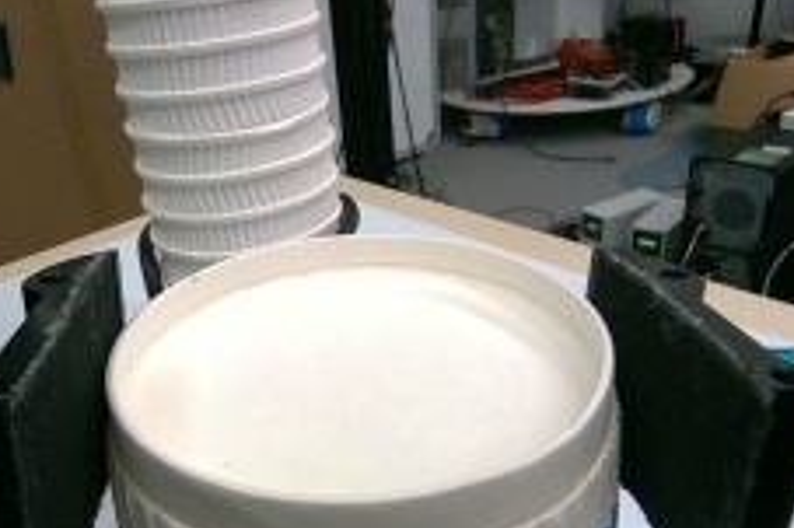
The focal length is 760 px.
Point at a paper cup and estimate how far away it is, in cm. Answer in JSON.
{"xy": [362, 442], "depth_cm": 8.2}
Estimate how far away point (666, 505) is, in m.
0.091
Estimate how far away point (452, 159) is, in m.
2.773
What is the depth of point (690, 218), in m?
1.557
